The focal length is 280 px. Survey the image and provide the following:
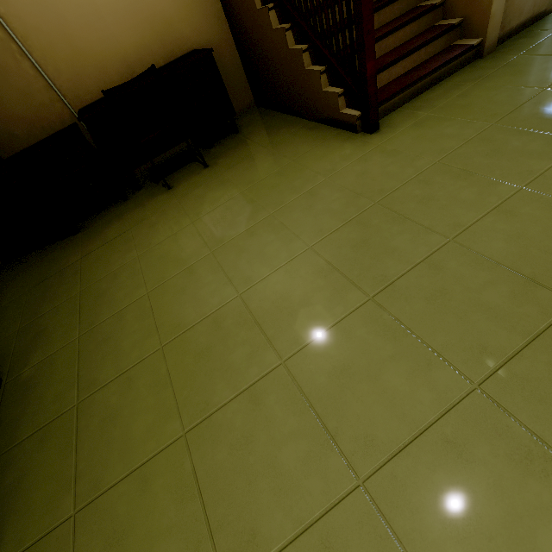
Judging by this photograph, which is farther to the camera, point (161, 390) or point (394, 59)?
point (394, 59)

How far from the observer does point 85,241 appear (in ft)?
8.79

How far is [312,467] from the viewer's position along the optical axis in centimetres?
94

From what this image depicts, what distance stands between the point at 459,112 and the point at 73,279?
3.27 metres

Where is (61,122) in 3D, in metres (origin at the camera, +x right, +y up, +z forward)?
(-2.24, 1.61, 2.88)

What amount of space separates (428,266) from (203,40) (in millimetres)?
3478

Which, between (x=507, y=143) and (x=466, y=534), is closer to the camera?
(x=466, y=534)

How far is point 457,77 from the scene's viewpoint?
2398 millimetres

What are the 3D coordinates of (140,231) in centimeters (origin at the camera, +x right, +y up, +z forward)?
(-120, 39, 244)

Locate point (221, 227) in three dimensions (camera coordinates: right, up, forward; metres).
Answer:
(-0.41, 0.37, 2.07)

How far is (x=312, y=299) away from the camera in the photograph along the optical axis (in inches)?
54.3

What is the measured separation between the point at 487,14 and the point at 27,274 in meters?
4.63

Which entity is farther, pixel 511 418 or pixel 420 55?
pixel 420 55

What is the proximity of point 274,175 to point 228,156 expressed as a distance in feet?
2.79

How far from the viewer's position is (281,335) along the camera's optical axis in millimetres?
1306

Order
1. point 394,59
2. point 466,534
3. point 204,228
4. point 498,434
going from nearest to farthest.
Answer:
point 466,534, point 498,434, point 204,228, point 394,59

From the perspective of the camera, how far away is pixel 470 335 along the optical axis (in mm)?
1043

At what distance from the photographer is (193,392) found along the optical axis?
1259 millimetres

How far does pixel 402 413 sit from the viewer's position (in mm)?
952

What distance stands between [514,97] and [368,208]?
4.62 ft

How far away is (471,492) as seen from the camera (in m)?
0.78

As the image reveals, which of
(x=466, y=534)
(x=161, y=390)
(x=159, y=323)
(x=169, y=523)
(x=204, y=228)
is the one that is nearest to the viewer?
(x=466, y=534)

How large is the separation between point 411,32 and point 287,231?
2.33 metres
